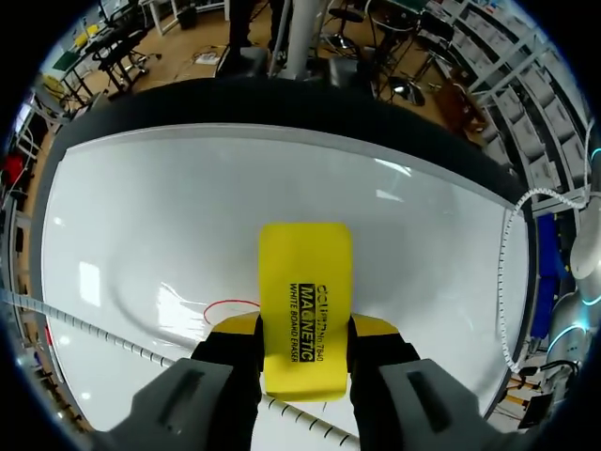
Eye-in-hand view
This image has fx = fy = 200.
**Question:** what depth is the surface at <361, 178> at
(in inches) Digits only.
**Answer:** 6.2

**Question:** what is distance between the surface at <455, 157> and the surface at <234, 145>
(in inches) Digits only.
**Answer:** 10.3

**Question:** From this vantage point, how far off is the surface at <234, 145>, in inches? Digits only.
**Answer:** 5.8

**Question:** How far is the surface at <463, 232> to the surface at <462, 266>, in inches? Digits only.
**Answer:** 1.5

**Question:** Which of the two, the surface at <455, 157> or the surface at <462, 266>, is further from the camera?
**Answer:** surface at <455, 157>

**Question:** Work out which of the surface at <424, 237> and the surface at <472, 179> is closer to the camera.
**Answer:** surface at <424, 237>

